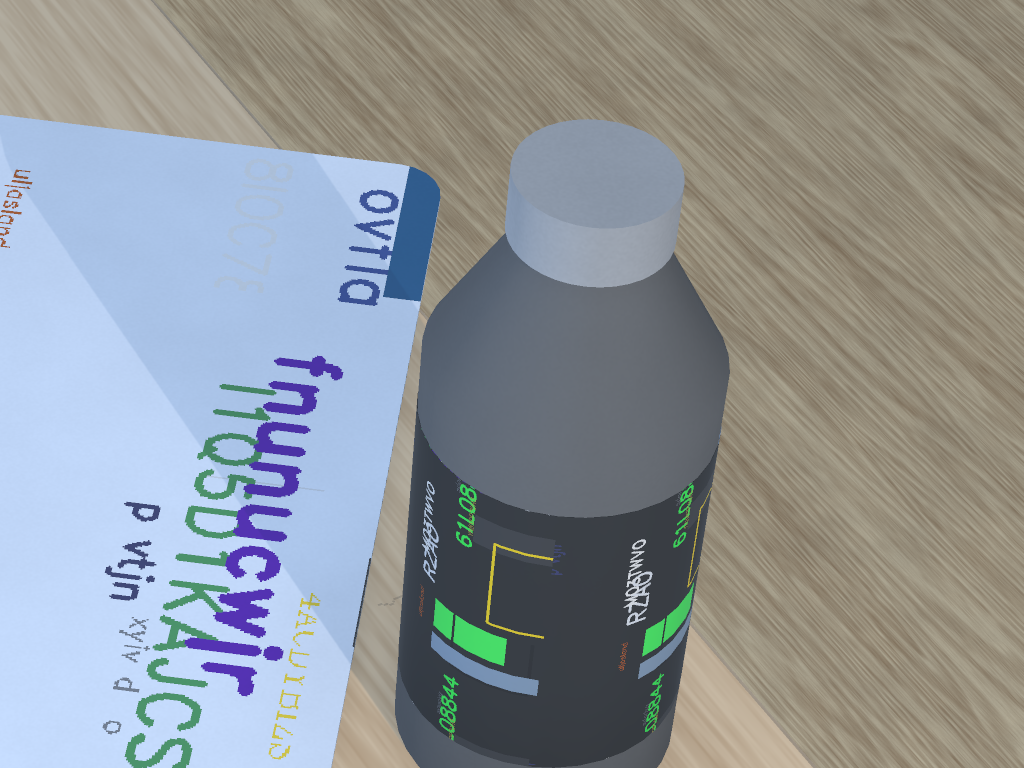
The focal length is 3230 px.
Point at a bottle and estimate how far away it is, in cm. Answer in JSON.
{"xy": [561, 471], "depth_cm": 56.3}
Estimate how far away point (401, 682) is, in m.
0.630
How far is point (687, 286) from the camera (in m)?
0.571
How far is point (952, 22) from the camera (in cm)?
237.3
